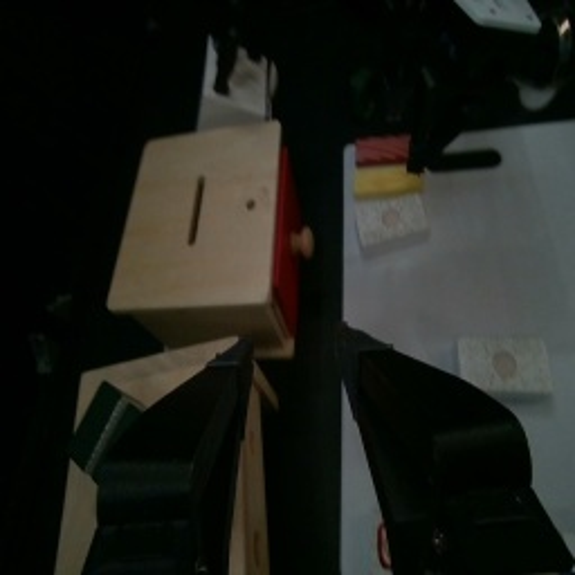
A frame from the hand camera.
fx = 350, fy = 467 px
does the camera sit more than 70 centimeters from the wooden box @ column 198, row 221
No.

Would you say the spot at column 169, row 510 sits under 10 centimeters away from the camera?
Yes.

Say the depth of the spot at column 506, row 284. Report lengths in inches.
Around 13.2 inches.

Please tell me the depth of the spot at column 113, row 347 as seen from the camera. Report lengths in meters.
Around 0.404 meters.

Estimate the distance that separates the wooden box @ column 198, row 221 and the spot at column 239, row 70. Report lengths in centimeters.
Around 12.6 centimeters.

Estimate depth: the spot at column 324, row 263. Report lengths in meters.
Around 0.384 meters.

